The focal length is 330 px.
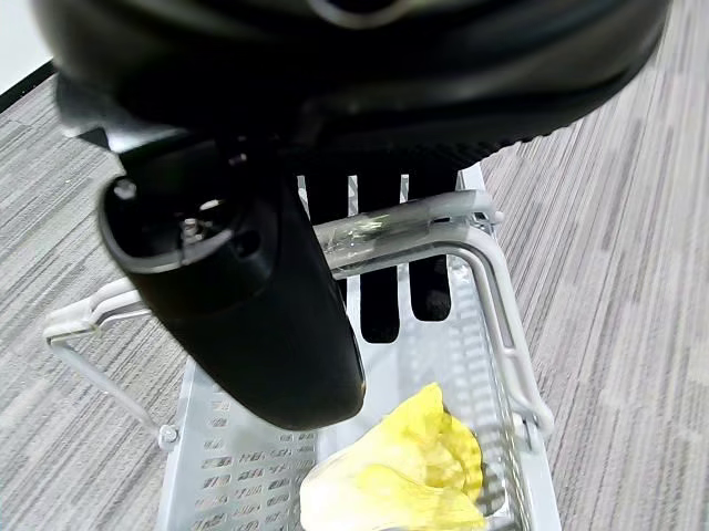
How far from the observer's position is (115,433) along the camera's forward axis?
0.632m

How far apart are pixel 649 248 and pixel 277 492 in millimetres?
806

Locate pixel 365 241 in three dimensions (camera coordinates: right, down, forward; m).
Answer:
(0.003, -0.011, 0.101)

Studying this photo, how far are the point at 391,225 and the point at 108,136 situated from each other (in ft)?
0.230

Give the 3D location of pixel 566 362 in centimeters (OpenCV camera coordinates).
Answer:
(37.1, 15.0, 58.3)

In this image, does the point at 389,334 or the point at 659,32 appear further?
the point at 389,334

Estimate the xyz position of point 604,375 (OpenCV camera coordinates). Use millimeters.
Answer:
(423, 168, 564)

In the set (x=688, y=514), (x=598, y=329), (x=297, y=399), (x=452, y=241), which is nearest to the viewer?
(x=297, y=399)

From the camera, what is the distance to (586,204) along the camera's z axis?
2.478 ft

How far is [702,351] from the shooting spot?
55.9 centimetres

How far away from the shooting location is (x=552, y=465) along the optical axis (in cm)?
50.9

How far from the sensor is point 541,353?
59.6 cm

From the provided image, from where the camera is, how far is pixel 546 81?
0.047 metres

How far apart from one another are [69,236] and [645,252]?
144.7 centimetres

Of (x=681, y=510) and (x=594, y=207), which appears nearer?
(x=681, y=510)

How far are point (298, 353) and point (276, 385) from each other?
0.011 m

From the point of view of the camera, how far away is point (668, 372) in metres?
0.551

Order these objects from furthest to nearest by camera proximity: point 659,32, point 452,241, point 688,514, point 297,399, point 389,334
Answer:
point 688,514, point 389,334, point 452,241, point 297,399, point 659,32

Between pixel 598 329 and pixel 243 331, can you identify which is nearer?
pixel 243 331

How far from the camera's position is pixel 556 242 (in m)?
0.713

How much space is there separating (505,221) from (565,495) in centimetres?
52.3

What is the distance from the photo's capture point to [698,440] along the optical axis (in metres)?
0.495
